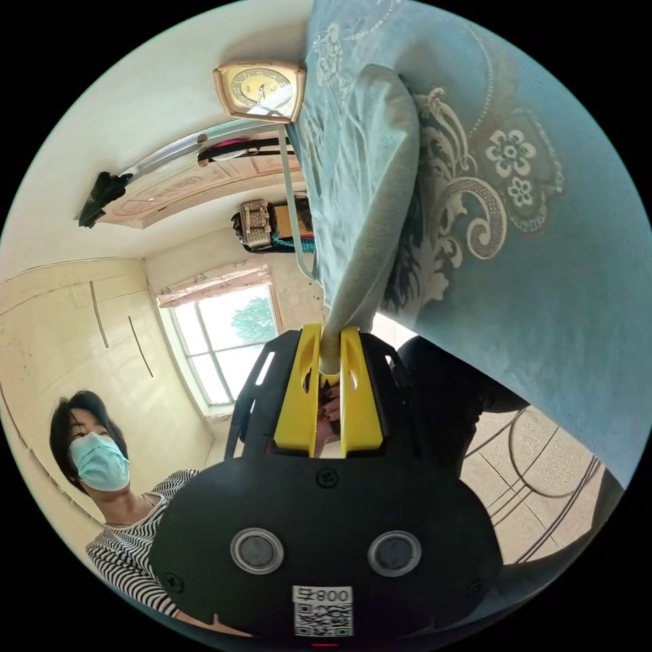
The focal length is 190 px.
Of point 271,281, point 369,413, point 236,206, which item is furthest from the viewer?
point 271,281

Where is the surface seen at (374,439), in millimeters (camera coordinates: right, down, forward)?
(16, 38, 61)

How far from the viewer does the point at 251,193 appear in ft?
5.286

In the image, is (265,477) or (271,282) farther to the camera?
(271,282)

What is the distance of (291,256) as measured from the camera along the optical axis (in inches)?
112.89

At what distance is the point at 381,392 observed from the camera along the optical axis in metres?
0.076

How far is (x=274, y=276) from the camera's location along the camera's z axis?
9.694ft

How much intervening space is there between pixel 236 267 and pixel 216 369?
2152 mm

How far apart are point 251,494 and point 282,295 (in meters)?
3.216

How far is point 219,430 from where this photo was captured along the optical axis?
3635 millimetres

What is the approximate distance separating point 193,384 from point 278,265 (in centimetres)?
303.1

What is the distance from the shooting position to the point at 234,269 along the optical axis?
2700mm

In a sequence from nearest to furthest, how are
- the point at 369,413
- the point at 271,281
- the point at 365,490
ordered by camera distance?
the point at 365,490 → the point at 369,413 → the point at 271,281

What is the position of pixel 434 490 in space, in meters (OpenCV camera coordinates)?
(0.031, 0.046, 0.039)

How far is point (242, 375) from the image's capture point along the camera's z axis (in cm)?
366.8

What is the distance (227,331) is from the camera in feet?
10.888

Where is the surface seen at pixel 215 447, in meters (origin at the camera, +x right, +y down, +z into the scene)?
(-2.630, 2.649, 3.479)

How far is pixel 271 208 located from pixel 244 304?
1.750 meters

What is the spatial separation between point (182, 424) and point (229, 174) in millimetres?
4068

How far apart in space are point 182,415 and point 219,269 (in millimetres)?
2874

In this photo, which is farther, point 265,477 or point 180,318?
point 180,318

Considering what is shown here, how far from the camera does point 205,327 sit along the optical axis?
320.7 centimetres

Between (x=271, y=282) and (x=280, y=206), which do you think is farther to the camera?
(x=271, y=282)
